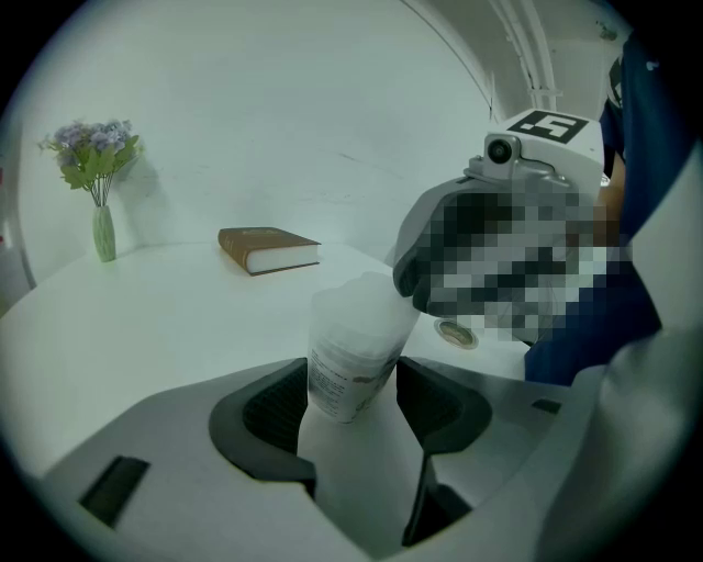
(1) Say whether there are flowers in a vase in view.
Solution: Yes, purple ones.
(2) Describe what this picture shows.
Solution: A gripper's dark jaws are around a translucent plastic container at a white table, with a brown book, a vase of purple flowers, and a second gripper device beside a person in dark blue.
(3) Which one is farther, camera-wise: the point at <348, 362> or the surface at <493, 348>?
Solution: It's the surface at <493, 348>.
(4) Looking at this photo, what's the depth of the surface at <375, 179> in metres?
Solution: That's 0.608 metres.
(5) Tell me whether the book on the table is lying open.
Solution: No, the book is closed.
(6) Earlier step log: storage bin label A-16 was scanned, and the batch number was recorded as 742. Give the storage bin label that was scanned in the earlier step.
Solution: The scanned storage bin label was A-16.
